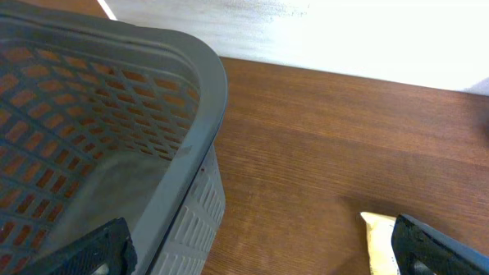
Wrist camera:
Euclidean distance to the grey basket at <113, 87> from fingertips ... 27.1cm
